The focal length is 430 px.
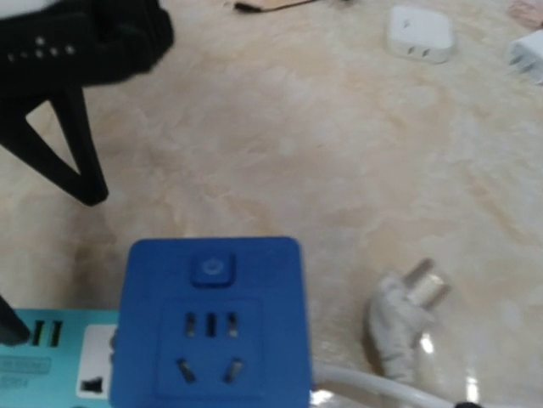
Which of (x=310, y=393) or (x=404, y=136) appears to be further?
(x=404, y=136)

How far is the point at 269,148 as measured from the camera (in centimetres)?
29.1

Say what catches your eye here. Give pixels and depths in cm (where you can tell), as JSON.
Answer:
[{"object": "cable", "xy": [399, 326]}, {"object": "cube", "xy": [213, 326], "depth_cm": 12.7}]

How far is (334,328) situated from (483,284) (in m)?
0.091

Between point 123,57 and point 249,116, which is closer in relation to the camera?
point 123,57

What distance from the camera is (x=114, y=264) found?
0.787 feet

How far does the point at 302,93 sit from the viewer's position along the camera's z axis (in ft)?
1.063

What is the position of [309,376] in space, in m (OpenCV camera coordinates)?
(0.012, 0.049, 0.118)

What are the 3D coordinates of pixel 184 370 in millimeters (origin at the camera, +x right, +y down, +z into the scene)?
(-24, 47, 118)

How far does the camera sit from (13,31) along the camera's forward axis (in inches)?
4.01

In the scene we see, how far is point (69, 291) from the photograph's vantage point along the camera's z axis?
0.753 feet

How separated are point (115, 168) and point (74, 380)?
0.493 feet

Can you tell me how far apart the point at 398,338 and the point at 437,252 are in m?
0.071

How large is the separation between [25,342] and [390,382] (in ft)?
0.521

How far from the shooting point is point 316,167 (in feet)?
0.921

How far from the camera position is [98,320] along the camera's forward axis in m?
0.189

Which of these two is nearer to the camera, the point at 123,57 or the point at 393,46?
the point at 123,57

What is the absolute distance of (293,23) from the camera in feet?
1.260
